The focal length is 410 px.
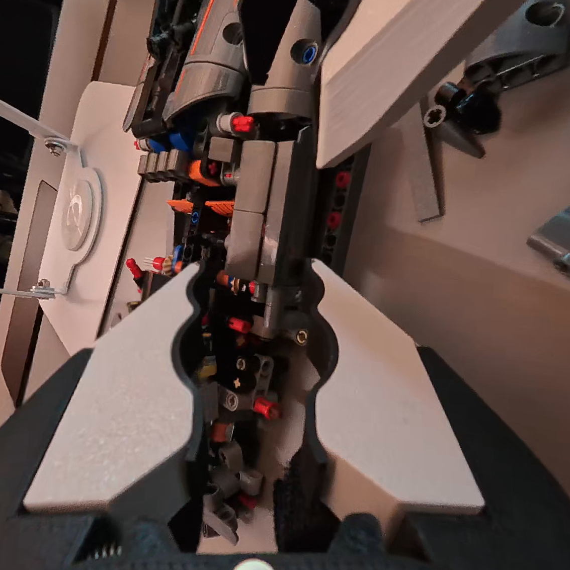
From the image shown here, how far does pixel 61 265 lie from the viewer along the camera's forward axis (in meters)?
0.370

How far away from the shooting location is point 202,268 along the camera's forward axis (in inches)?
4.82

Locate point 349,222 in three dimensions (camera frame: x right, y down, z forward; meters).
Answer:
(0.025, -0.024, 0.166)

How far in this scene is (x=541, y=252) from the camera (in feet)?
0.393

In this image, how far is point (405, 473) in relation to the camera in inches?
2.61

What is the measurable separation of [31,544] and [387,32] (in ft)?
0.315

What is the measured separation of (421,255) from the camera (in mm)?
147

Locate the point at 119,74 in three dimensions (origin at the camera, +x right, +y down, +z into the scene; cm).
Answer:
(-14.1, -17.5, 34.1)

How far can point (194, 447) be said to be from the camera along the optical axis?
0.225 feet

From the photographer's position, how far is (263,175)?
141mm

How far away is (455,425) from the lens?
76mm

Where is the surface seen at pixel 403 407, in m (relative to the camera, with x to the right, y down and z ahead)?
(0.022, 0.024, 0.079)

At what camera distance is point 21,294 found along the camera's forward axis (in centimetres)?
32.4
